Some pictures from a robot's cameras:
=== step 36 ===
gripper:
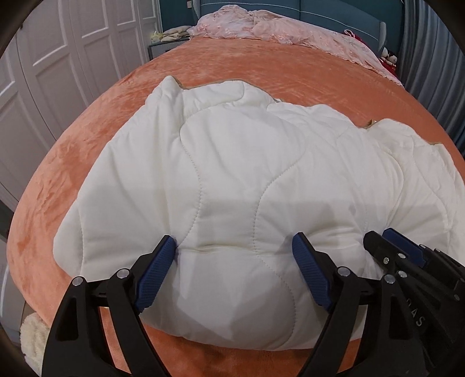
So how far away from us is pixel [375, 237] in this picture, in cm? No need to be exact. 10
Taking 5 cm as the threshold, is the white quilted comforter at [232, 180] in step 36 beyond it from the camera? yep
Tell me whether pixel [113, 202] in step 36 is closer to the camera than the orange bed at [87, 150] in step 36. yep
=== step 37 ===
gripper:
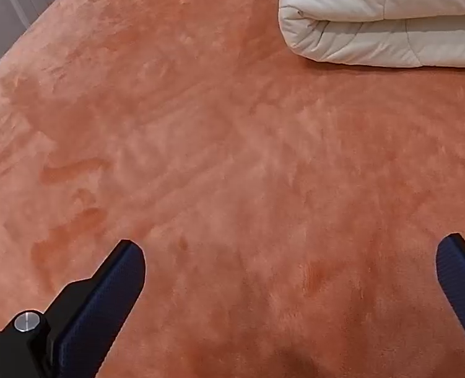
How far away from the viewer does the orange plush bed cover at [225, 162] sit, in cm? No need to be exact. 25
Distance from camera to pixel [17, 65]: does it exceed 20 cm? yep
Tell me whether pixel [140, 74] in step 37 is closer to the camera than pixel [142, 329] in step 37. nope
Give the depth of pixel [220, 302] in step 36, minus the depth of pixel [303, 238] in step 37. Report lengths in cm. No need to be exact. -12
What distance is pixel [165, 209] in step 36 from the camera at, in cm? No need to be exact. 10
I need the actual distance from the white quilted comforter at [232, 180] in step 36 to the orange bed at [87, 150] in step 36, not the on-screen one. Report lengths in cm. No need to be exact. 25
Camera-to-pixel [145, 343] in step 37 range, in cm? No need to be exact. 19
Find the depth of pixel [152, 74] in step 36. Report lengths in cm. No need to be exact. 40
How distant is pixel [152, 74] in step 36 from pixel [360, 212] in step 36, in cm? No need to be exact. 56
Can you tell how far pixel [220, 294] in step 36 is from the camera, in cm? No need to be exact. 8
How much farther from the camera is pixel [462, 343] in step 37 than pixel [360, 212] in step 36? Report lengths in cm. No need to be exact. 4
